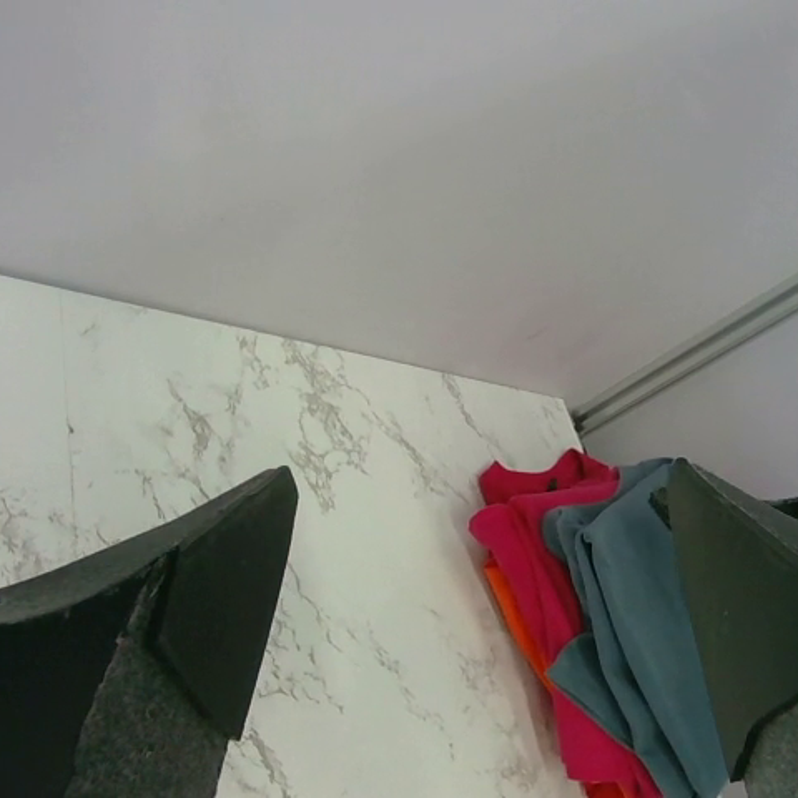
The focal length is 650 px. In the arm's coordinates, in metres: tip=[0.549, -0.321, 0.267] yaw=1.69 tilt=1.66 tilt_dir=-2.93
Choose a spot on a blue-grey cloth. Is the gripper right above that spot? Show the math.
Blue-grey cloth: at (630, 672)
Going straight down, the gripper lands at: (74, 755)
Gap right in the picture ≈ 0.280 m
Gap up in the picture ≈ 0.092 m
Picture right, in the arm's axes = (cos(yaw), sin(yaw)) = (cos(1.69), sin(1.69)) = (-0.119, 0.993)
Picture up, in the arm's axes = (-sin(yaw), cos(yaw)) = (-0.993, -0.119)
Move = gap right · picture right + gap up · picture up = 0.280 · (-0.119, 0.993) + 0.092 · (-0.993, -0.119) = (-0.125, 0.267) m
Goal = tip + move = (0.549, -0.321) + (-0.125, 0.267) = (0.424, -0.054) m
Length of the move = √((-0.125)² + 0.267²) = 0.295 m
Lined up (within 0.02 m)? 0.295 ≥ 0.02, so no
